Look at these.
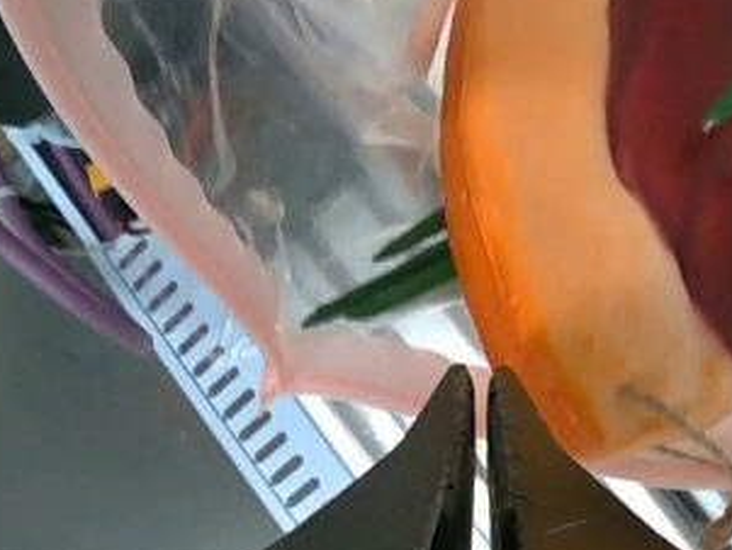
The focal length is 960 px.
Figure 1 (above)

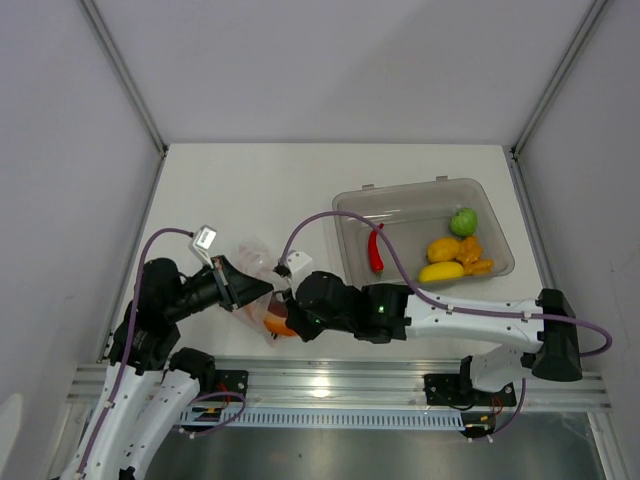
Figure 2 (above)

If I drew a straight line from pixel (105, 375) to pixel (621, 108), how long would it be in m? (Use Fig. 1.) approx 0.285 m
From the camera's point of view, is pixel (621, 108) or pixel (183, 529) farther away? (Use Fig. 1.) Pixel (183, 529) sits farther back.
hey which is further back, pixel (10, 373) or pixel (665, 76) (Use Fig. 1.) Pixel (10, 373) is more distant.
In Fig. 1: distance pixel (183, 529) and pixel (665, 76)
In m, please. They're about 0.284 m apart.
